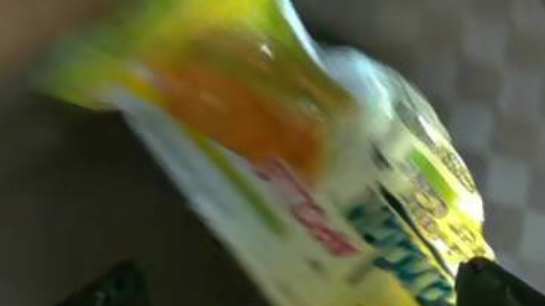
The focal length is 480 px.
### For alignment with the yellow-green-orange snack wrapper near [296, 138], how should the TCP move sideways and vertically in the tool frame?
Move 0.1 centimeters to the right and 2.3 centimeters up to align with the yellow-green-orange snack wrapper near [296, 138].

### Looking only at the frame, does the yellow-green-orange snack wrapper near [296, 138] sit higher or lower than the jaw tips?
In the frame, the yellow-green-orange snack wrapper near [296, 138] appears higher than the jaw tips.

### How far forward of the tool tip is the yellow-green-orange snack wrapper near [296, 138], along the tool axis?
1.8 centimeters.

